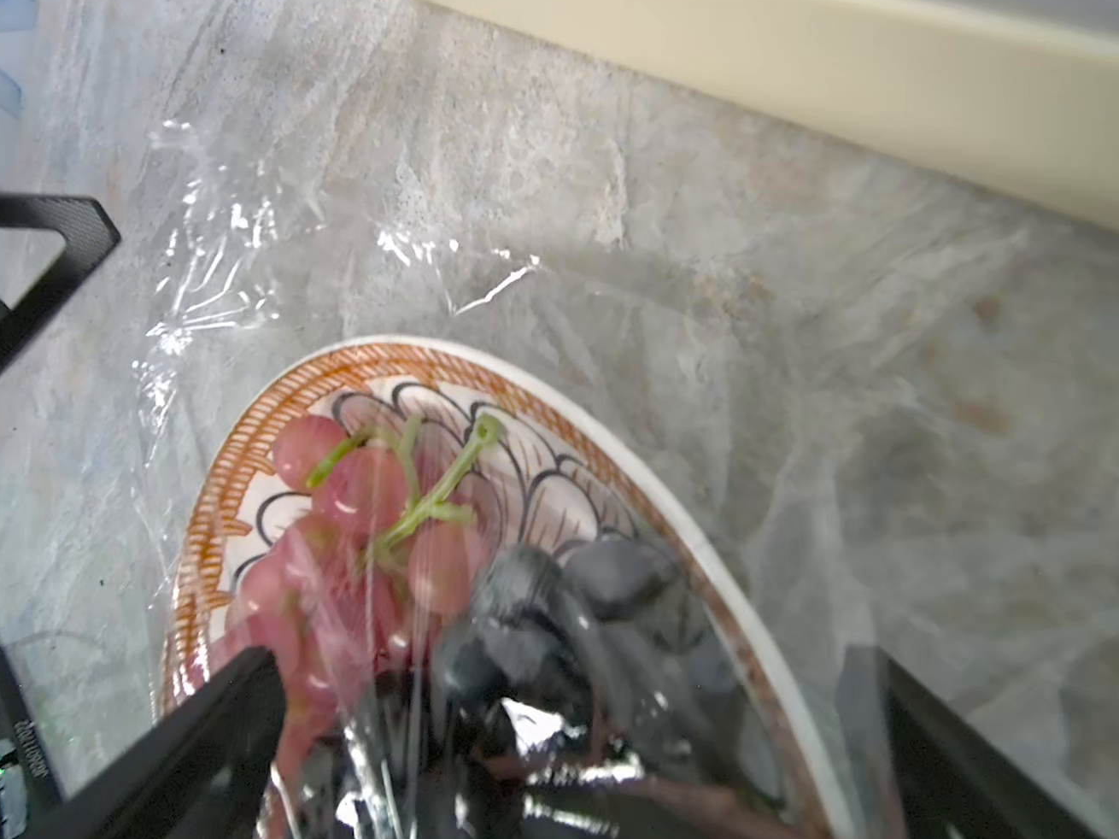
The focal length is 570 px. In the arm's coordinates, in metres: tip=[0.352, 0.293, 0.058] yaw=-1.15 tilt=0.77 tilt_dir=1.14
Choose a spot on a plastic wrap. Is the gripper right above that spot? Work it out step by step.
Plastic wrap: pixel (212, 254)
Going straight down, the gripper lands at: (684, 597)
Error right in the picture ≈ -0.215 m
Error up in the picture ≈ 0.103 m
Picture right, in the arm's axes = (cos(yaw), sin(yaw)) = (cos(-1.15), sin(-1.15)) = (0.408, -0.913)
Picture up, in the arm's axes = (-sin(yaw), cos(yaw)) = (0.913, 0.408)
Move = error right × picture right + error up × picture up = -0.215 × (0.408, -0.913) + 0.103 × (0.913, 0.408) = (0.006, 0.238) m
Goal = tip + move = (0.352, 0.293) + (0.006, 0.238) = (0.358, 0.531) m
Distance to move = √(0.006² + 0.238²) = 0.238 m
Lined up (within 0.02 m)? 0.238 ≥ 0.02, so no
